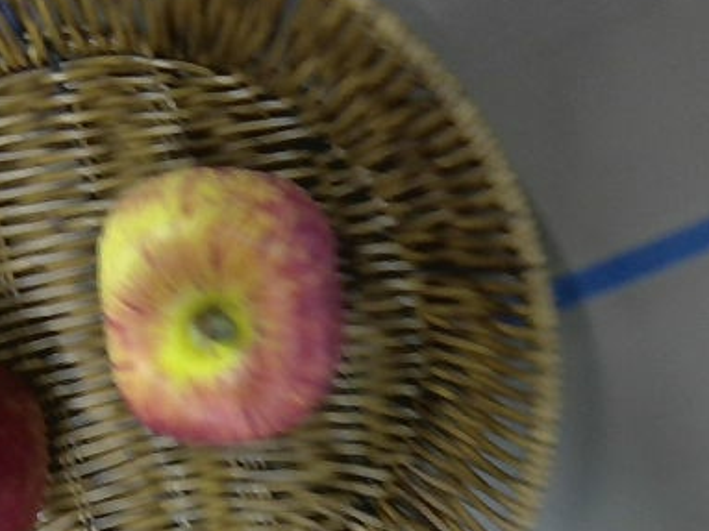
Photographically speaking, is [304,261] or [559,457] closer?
[304,261]

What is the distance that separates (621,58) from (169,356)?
0.542 ft

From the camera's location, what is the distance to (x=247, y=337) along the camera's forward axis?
8.95 inches

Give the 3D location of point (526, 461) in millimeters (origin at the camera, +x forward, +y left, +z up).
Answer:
(263, -53, -60)

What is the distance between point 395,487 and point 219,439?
81 mm

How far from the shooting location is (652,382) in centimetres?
29.3

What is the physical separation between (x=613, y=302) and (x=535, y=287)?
5.3cm

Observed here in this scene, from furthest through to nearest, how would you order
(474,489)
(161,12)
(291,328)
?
1. (474,489)
2. (161,12)
3. (291,328)

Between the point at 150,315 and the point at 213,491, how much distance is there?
98 mm

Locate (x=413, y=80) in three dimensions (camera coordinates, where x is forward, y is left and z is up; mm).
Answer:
(241, -16, 51)

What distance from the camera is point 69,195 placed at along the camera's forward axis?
280 mm

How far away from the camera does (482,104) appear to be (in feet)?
0.91

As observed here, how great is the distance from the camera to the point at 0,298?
285mm

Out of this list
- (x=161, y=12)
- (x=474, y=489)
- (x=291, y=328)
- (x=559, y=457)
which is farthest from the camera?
(x=559, y=457)

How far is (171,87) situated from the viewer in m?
0.28

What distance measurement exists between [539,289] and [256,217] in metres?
0.08

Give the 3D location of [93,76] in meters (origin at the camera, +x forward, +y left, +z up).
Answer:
(0.275, 0.082, 0.059)

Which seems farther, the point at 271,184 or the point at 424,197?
the point at 424,197

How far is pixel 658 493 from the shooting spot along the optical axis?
301mm

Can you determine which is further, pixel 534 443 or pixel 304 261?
pixel 534 443

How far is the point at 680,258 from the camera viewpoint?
0.28m

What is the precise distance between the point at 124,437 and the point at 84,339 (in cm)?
3.7

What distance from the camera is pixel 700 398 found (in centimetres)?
29.4
